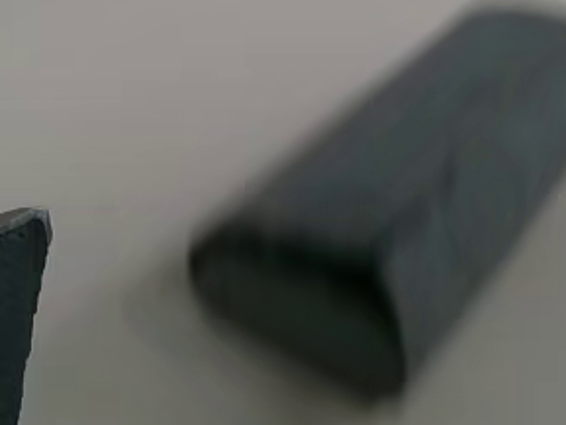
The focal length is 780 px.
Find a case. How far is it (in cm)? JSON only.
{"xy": [422, 194], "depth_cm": 17.7}
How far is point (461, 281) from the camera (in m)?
0.18
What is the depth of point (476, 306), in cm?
19.5
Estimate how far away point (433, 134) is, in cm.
20.2
